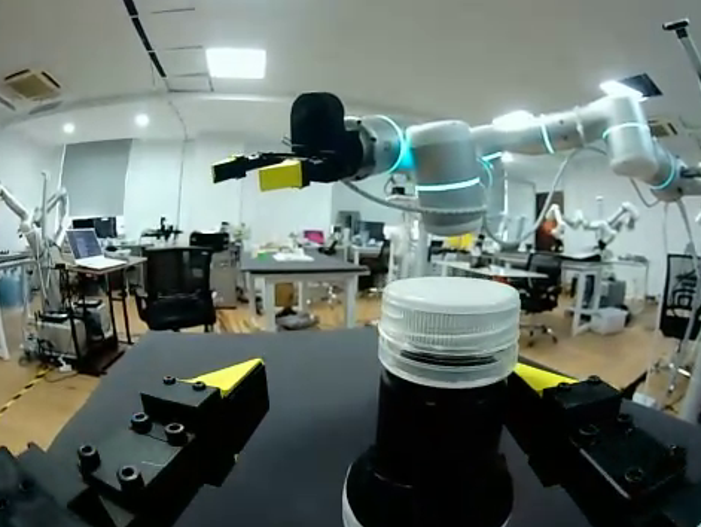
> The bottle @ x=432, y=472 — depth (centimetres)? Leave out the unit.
8
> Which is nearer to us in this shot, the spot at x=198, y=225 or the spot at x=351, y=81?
spot at x=351, y=81
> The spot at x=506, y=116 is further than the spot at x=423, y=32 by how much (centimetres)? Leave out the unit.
115
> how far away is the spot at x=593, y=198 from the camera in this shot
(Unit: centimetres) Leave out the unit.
400
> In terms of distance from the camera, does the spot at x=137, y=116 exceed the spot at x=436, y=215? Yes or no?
Yes.
